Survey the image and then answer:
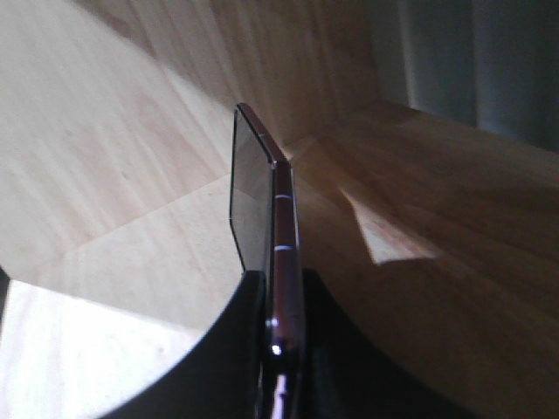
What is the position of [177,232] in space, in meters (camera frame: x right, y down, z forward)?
(-0.060, 0.022, 0.251)

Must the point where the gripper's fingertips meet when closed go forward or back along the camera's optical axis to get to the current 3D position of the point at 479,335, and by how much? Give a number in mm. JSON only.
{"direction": "forward", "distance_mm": 33}

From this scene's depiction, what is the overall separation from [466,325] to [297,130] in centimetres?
17.5

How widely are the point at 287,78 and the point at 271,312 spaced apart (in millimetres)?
219

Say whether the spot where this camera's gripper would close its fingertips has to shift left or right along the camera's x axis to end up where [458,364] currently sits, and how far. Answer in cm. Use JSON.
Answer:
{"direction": "right", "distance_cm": 6.0}

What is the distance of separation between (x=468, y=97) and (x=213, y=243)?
21.8 centimetres

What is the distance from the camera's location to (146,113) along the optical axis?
25.0 cm

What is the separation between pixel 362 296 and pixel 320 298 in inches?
3.95

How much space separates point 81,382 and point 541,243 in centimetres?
19.6

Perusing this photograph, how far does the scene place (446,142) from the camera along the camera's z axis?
25.6 centimetres

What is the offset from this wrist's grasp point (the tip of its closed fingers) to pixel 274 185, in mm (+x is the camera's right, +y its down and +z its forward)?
(-2, -33, 8)

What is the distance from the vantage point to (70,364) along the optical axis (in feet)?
0.619

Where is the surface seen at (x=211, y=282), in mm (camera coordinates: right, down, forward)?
(-34, 43, 211)

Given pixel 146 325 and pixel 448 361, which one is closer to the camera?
pixel 448 361

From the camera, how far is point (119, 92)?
0.788 feet

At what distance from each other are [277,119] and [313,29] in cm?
6.1

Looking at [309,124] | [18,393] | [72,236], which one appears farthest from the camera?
[309,124]

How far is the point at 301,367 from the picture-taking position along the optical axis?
2.73 inches

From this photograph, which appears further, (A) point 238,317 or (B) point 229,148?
(B) point 229,148

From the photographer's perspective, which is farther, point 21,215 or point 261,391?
point 21,215

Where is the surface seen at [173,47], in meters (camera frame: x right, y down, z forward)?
(-0.060, -0.082, 0.242)

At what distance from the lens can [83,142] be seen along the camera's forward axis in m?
0.244

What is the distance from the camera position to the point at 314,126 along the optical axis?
0.991 feet

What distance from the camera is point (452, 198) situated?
21.3cm

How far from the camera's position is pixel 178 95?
0.253 metres

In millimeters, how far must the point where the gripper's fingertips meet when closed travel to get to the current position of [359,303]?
80

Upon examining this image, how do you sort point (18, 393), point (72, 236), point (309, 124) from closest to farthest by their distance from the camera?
point (18, 393)
point (72, 236)
point (309, 124)
